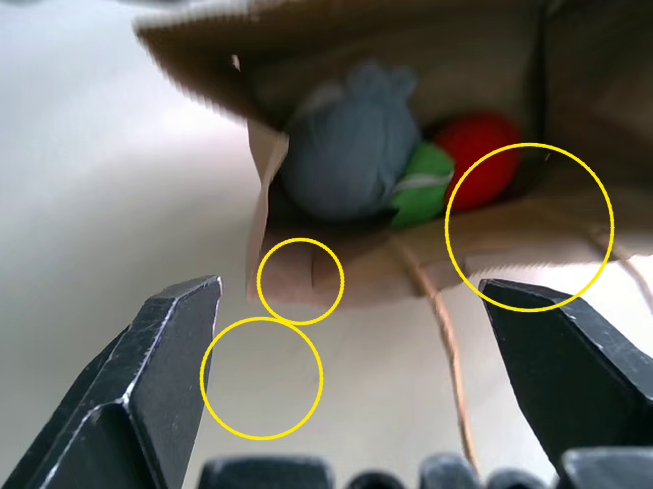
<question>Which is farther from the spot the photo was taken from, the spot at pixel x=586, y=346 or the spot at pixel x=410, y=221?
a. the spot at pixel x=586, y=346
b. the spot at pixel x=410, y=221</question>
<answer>b. the spot at pixel x=410, y=221</answer>
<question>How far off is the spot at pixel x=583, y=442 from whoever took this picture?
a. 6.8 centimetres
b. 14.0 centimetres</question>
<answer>a. 6.8 centimetres</answer>
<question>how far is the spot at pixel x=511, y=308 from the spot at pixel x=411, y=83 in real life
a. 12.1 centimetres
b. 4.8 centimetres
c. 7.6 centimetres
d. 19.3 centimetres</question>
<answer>a. 12.1 centimetres</answer>
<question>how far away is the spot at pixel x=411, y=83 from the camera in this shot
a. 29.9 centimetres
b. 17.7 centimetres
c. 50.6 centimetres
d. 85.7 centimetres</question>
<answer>b. 17.7 centimetres</answer>
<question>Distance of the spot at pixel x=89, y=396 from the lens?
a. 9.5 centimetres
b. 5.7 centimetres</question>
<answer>b. 5.7 centimetres</answer>
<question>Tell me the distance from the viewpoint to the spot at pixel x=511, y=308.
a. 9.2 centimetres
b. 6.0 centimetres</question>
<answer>a. 9.2 centimetres</answer>
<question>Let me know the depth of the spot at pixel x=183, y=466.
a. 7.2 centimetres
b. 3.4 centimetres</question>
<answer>a. 7.2 centimetres</answer>
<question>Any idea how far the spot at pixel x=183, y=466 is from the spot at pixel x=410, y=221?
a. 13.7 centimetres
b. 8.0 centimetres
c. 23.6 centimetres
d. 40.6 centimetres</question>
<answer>a. 13.7 centimetres</answer>
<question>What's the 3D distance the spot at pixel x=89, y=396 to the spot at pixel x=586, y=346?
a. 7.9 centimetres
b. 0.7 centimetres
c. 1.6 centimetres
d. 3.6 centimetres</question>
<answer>a. 7.9 centimetres</answer>
